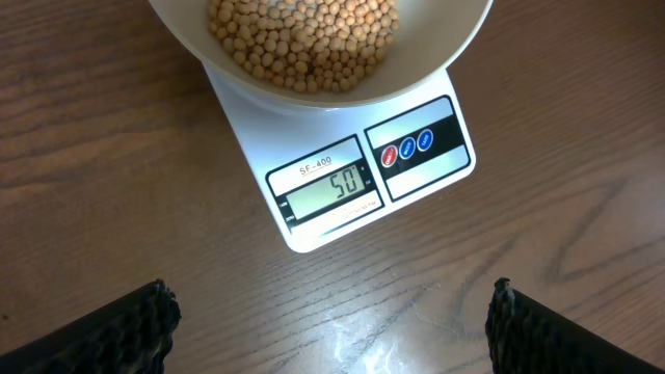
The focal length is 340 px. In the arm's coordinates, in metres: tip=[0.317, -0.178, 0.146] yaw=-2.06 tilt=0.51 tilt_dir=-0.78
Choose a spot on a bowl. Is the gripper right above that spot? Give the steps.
Bowl: pixel (440, 22)
Where the gripper would land: (301, 241)
Error right in the image ≈ 0.068 m
Error up in the image ≈ 0.127 m
Image right, in the arm's axes = (cos(yaw), sin(yaw)) = (cos(-2.06), sin(-2.06)) = (-0.470, -0.883)
Image up, in the arm's axes = (-sin(yaw), cos(yaw)) = (0.883, -0.470)
Move = error right × image right + error up × image up = 0.068 × (-0.470, -0.883) + 0.127 × (0.883, -0.470) = (0.080, -0.120) m
New position = tip + move = (0.317, -0.178) + (0.080, -0.120) = (0.397, -0.298) m
Length of the move = √(0.080² + (-0.120)²) = 0.144 m
Lined up (within 0.02 m)? 0.144 ≥ 0.02, so no
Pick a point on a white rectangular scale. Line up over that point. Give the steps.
White rectangular scale: pixel (345, 162)
Where the gripper would land: (301, 241)
Error right in the image ≈ 0.028 m
Error up in the image ≈ 0.054 m
Image right, in the arm's axes = (cos(yaw), sin(yaw)) = (cos(-2.06), sin(-2.06)) = (-0.470, -0.883)
Image up, in the arm's axes = (-sin(yaw), cos(yaw)) = (0.883, -0.470)
Move = error right × image right + error up × image up = 0.028 × (-0.470, -0.883) + 0.054 × (0.883, -0.470) = (0.035, -0.050) m
New position = tip + move = (0.317, -0.178) + (0.035, -0.050) = (0.352, -0.228) m
Length of the move = √(0.035² + (-0.050)²) = 0.061 m
Lined up to begin with (within 0.02 m)? 0.061 ≥ 0.02, so no
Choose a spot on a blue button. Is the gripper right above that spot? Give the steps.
Blue button: pixel (426, 138)
Where the gripper would land: (301, 241)
Error right in the image ≈ 0.087 m
Error up in the image ≈ 0.073 m
Image right, in the arm's axes = (cos(yaw), sin(yaw)) = (cos(-2.06), sin(-2.06)) = (-0.470, -0.883)
Image up, in the arm's axes = (-sin(yaw), cos(yaw)) = (0.883, -0.470)
Move = error right × image right + error up × image up = 0.087 × (-0.470, -0.883) + 0.073 × (0.883, -0.470) = (0.024, -0.111) m
New position = tip + move = (0.317, -0.178) + (0.024, -0.111) = (0.341, -0.289) m
Length of the move = √(0.024² + (-0.111)²) = 0.114 m
Lined up (within 0.02 m)? 0.114 ≥ 0.02, so no
